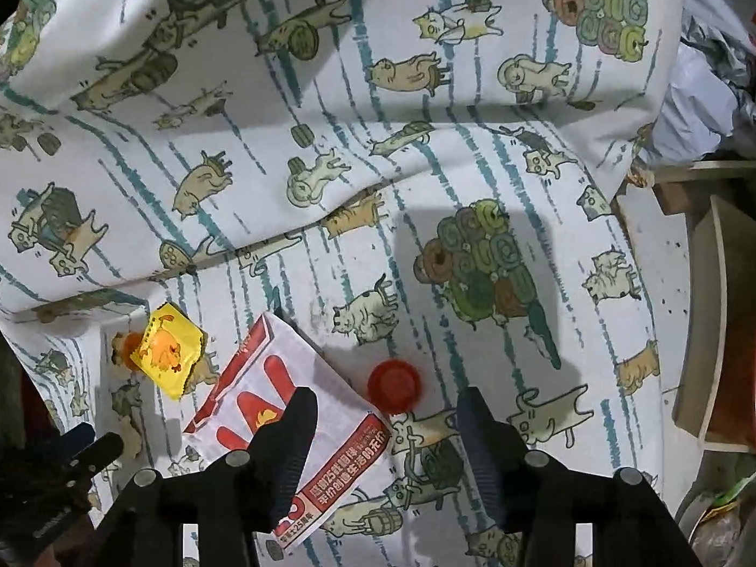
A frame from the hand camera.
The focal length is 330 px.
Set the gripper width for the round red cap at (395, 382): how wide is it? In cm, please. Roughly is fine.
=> 3 cm
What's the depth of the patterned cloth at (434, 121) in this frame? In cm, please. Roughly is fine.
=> 19 cm
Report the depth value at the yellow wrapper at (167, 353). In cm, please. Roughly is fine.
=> 21 cm
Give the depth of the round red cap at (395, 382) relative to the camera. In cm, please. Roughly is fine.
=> 18 cm
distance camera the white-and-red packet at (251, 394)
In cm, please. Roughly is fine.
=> 20 cm
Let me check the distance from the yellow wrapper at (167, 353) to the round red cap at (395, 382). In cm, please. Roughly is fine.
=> 17 cm
